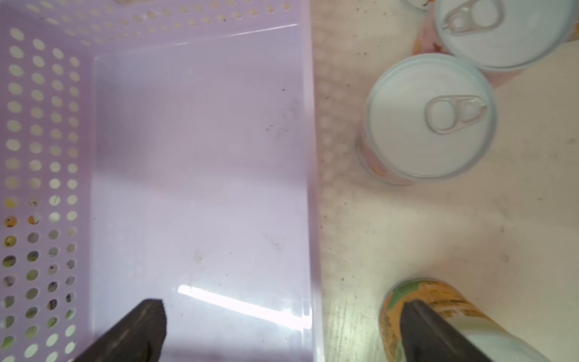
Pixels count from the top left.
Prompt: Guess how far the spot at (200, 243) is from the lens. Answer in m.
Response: Roughly 0.24 metres.

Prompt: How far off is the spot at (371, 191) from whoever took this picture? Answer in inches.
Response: It's 9 inches away.

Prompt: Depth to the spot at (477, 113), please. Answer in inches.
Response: Depth: 6 inches.

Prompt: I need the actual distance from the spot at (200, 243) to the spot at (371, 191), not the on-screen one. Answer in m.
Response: Roughly 0.17 metres.

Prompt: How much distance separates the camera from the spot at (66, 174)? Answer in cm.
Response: Its depth is about 24 centimetres.

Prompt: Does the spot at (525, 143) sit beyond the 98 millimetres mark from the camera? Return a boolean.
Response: true

